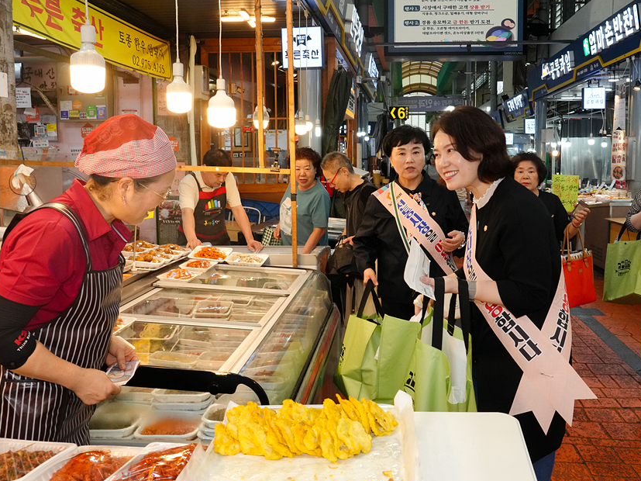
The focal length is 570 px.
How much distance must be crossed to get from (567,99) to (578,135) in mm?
6162

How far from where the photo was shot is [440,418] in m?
1.66

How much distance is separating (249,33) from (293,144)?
614cm

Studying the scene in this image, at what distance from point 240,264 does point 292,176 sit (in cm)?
77

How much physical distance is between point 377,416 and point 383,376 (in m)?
0.70

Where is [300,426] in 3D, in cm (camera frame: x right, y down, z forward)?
(-5, 50, 155)

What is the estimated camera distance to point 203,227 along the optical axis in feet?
18.5

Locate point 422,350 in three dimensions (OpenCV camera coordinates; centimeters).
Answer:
(38, 41, 214)

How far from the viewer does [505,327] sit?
2.21m

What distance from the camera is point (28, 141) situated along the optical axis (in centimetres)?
861

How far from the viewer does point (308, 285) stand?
390 centimetres

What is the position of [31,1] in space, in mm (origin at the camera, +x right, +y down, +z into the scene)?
(-2618, -2159, 5206)

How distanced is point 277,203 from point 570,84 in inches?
370

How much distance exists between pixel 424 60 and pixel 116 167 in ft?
38.1

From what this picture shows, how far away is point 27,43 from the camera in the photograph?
325 inches

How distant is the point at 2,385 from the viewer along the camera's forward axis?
1.80m

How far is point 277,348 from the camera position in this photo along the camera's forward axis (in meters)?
2.60

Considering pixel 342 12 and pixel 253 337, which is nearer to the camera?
pixel 253 337

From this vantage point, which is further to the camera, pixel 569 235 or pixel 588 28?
pixel 588 28

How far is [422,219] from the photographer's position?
3.42 meters

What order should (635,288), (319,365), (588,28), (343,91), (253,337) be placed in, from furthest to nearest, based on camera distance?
(588,28), (343,91), (635,288), (319,365), (253,337)

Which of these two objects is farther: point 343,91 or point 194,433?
point 343,91

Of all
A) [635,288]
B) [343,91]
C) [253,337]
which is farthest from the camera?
[343,91]
